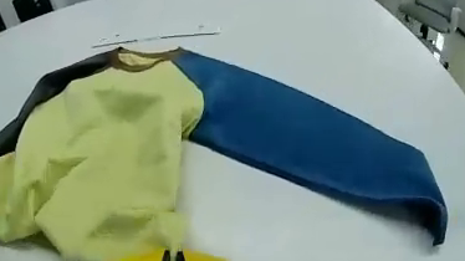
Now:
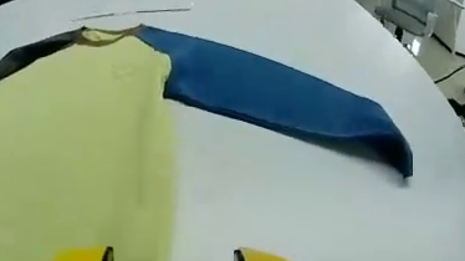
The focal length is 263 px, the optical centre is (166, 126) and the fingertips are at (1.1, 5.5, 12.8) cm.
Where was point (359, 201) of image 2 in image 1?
out of view
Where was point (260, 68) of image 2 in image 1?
[295, 105]
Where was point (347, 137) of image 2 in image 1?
[384, 199]
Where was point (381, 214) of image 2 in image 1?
out of view
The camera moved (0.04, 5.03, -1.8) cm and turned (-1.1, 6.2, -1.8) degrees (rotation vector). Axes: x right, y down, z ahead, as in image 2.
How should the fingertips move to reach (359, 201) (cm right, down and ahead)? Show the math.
In image 1: out of view, so can't triangulate
Depth ~ 16.0 cm
Right of the camera ~ 15.2 cm
Down from the camera ~ 6.0 cm
From the fingertips = (right, down, depth) - fingertips = (15.2, 6.0, 16.0) - (1.1, 5.5, 12.8) = (14.1, 0.5, 3.2) cm
Would the fingertips close on that exact spot? no
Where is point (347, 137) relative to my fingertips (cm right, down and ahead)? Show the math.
In image 1: (384, 199)
Lens distortion: too large to triangulate
Depth ~ 20.2 cm
Right of the camera ~ 16.7 cm
Down from the camera ~ 1.0 cm
From the fingertips = (right, down, depth) - fingertips = (16.7, 1.0, 20.2) - (1.1, 5.5, 12.8) = (15.6, -4.5, 7.4) cm
Would the fingertips close on that exact spot? no
